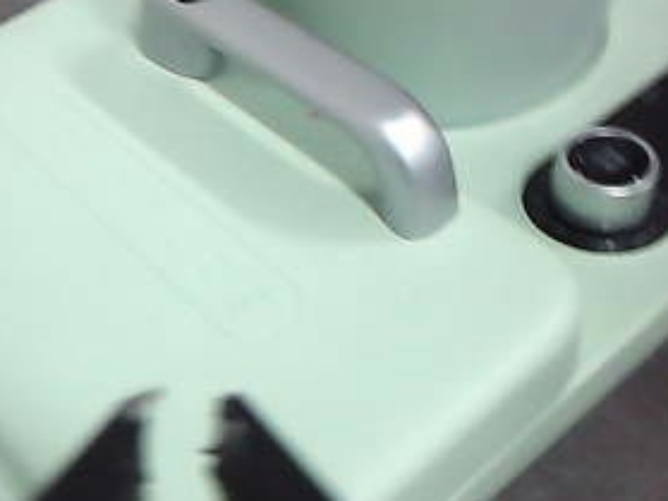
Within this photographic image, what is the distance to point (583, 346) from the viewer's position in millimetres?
351

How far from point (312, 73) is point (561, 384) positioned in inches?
4.69

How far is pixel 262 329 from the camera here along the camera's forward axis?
318 mm

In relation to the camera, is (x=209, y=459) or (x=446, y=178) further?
(x=446, y=178)

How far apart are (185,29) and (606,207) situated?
15.2 centimetres

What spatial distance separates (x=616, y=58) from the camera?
1.476 feet

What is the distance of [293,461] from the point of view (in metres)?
0.102

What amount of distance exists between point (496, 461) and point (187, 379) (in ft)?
0.300

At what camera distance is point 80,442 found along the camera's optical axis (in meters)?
0.294

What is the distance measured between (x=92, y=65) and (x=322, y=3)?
91 mm

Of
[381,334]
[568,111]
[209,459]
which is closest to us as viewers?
[209,459]

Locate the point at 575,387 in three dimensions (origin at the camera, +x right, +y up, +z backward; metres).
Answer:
(0.071, -0.040, -0.344)

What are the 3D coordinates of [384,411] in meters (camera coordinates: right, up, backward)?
(0.013, -0.043, -0.300)

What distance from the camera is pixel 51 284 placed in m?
0.331

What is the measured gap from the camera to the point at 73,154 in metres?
0.370

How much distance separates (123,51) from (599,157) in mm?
177

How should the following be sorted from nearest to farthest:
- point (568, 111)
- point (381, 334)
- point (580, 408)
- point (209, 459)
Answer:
1. point (209, 459)
2. point (381, 334)
3. point (580, 408)
4. point (568, 111)

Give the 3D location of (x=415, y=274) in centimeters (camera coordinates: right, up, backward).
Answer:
(2.4, -0.7, -32.9)

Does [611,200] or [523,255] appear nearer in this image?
[523,255]

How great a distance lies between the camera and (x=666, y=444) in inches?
15.68

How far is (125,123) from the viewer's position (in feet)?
1.249

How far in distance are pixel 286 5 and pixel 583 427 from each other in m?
0.184
